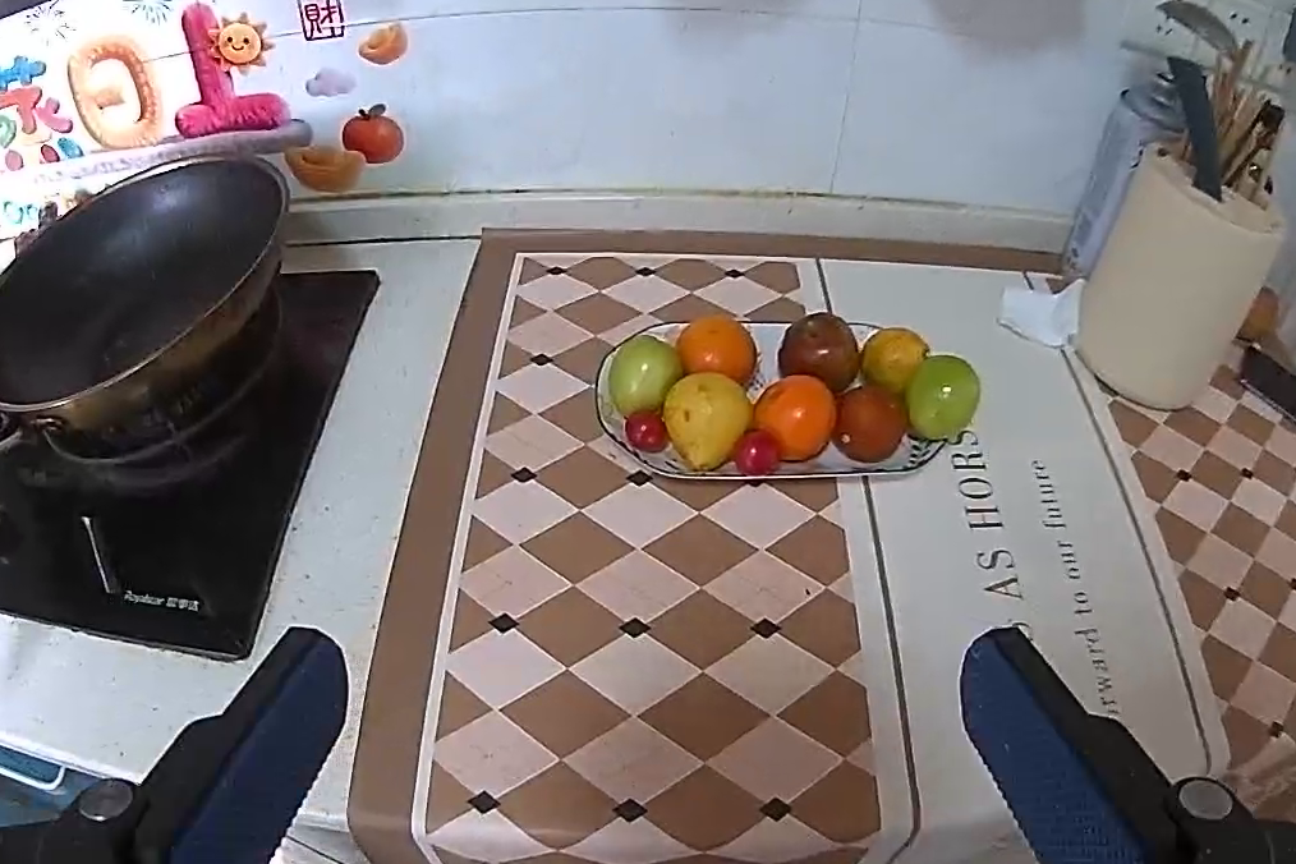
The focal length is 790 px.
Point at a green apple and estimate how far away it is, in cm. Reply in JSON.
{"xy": [946, 385], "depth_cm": 53.1}
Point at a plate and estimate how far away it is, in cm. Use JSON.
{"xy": [832, 465], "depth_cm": 56.0}
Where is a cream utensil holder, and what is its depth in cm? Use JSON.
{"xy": [1172, 286], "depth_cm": 54.0}
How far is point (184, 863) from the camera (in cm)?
6.5
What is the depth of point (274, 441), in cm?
57.8
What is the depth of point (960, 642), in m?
0.474
